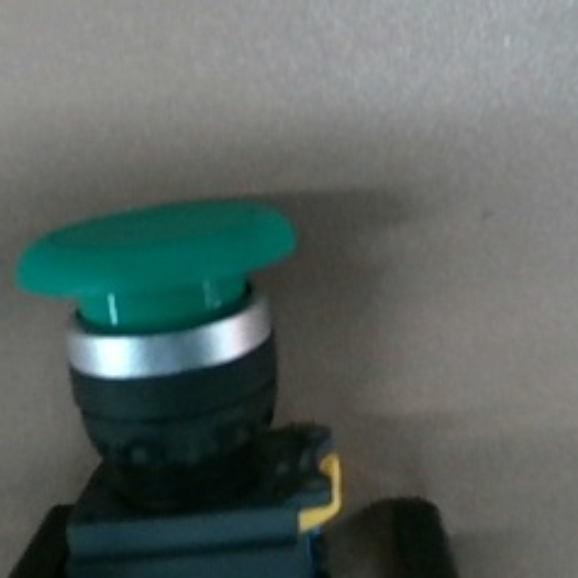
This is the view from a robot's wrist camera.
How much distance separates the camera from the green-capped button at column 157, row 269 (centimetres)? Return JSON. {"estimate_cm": 12.1}
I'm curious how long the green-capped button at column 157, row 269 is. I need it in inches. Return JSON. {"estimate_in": 1.4}
